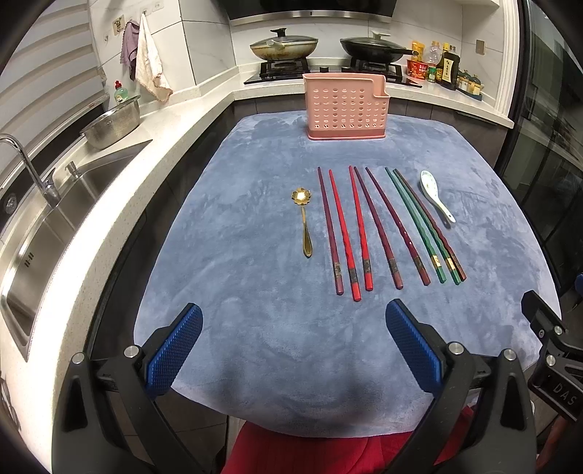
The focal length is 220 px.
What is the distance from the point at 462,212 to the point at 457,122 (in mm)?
740

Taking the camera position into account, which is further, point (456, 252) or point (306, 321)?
point (456, 252)

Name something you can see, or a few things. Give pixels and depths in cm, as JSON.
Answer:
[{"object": "bench", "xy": [226, 277], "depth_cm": 26.9}, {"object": "pink holder", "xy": [346, 108], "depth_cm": 40.3}]

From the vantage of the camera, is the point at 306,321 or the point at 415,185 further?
the point at 415,185

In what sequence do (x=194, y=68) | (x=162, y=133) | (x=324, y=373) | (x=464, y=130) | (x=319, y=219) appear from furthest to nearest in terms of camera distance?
1. (x=464, y=130)
2. (x=194, y=68)
3. (x=162, y=133)
4. (x=319, y=219)
5. (x=324, y=373)

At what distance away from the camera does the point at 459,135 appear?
49.0 centimetres

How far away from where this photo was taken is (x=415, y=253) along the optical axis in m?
0.26

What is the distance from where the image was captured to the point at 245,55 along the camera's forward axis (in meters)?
1.00

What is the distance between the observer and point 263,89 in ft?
2.26

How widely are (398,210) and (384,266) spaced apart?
106 millimetres

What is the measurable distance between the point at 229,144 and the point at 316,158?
224mm

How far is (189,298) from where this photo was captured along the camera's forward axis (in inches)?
9.95

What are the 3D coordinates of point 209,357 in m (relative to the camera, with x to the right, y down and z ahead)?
(-0.090, 0.132, 0.206)

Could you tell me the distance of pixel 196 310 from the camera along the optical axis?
0.336 feet

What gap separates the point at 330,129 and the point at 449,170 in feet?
0.91

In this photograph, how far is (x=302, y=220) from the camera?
31.7 centimetres

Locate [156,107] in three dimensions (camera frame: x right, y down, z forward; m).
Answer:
(-0.581, -0.554, 0.711)

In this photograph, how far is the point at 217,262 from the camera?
0.28 metres
